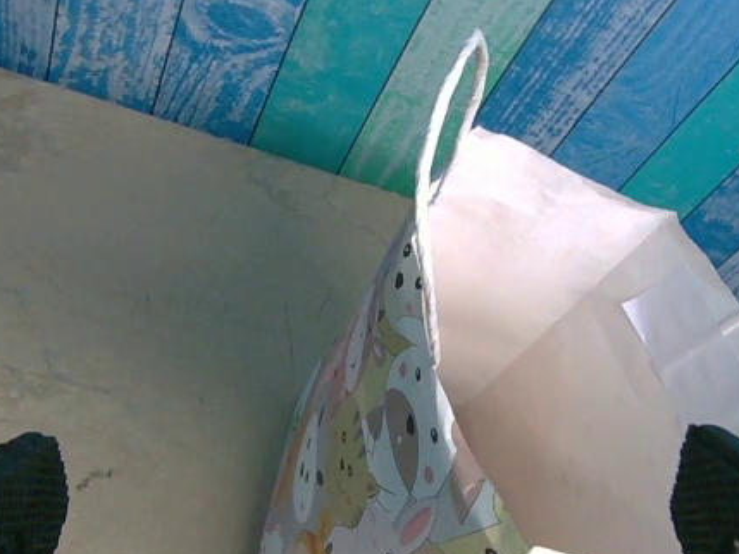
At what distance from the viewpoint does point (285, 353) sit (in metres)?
0.514

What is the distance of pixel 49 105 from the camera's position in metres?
0.560

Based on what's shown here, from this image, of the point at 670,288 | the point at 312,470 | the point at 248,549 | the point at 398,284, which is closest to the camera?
the point at 398,284

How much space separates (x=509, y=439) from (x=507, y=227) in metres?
0.146

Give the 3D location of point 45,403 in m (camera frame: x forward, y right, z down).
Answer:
(0.417, -0.200, 0.078)

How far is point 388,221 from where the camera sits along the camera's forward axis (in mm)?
653

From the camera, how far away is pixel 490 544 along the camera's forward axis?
18.9 centimetres

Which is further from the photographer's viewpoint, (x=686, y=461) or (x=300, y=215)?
(x=300, y=215)

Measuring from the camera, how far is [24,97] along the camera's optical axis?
555 millimetres

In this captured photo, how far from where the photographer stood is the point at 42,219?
49.3cm

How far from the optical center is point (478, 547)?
193mm

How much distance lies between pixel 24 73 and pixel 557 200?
0.502 metres

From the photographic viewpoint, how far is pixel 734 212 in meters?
0.741

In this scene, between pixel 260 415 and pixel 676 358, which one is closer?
pixel 676 358

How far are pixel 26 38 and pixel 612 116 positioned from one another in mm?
540

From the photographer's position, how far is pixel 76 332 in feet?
1.484

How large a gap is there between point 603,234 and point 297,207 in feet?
1.091

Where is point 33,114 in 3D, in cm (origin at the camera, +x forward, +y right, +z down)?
(54.7, -28.0, -13.5)

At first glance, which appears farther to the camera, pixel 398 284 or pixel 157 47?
pixel 157 47

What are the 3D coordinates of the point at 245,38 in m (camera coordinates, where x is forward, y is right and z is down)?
(0.572, -0.108, -0.208)

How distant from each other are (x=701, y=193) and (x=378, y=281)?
1.915ft

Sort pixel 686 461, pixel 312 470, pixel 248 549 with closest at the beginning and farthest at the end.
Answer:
pixel 686 461, pixel 312 470, pixel 248 549
